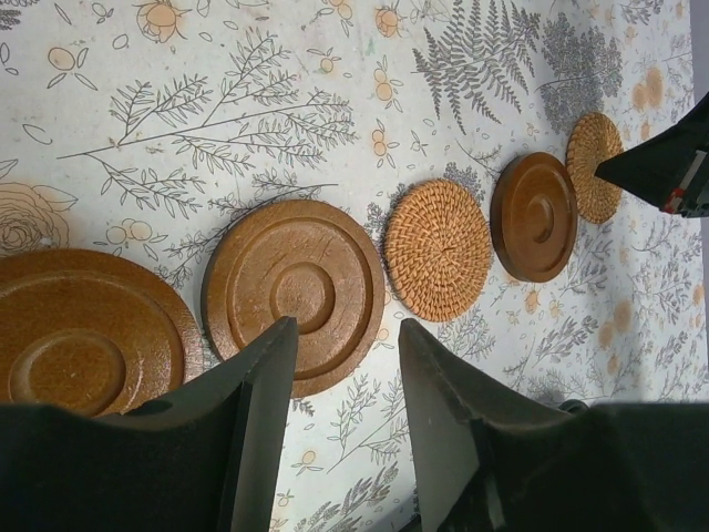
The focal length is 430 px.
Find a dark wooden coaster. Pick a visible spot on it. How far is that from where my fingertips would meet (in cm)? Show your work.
Where the fingertips would meet: at (346, 326), depth: about 14.9 cm
Dark wooden coaster: at (533, 207), depth: about 36.1 cm
Ahead = object depth - fingertip depth = 36.1 - 14.9 = 21.2 cm
Right of the fingertips: about 15.1 cm
Down from the fingertips: about -7.3 cm
Distance = sqrt(ahead^2 + right^2 + down^2) = sqrt(21.2^2 + 15.1^2 + (-7.3)^2) = 27.0 cm
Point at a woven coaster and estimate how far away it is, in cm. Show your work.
Position in the image: (437, 246)
Edge pixels: (438, 180), (438, 320)
Apparent size = 320 - 180 = 140 px
True size: about 9.7 cm
Depth = focal length * true size / apparent size = 430 * 9.7 / 140 = 29.8 cm
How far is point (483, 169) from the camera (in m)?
0.331
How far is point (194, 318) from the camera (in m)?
0.204
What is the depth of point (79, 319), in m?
0.179
